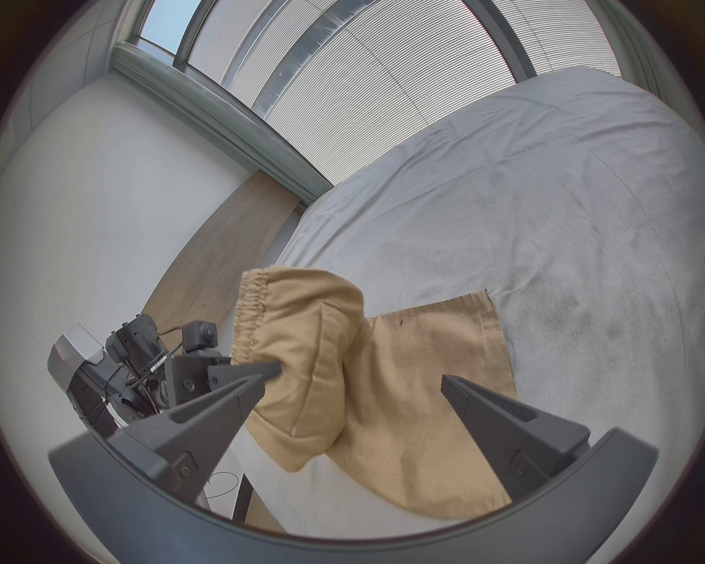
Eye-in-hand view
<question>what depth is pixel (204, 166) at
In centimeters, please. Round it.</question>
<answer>about 96 cm</answer>
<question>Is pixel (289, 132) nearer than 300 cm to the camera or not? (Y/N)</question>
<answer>Y</answer>
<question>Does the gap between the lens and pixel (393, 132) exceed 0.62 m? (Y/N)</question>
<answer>Y</answer>
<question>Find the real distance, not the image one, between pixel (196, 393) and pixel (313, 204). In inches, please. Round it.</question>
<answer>about 53 in</answer>
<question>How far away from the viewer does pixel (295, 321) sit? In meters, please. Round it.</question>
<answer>about 0.16 m</answer>
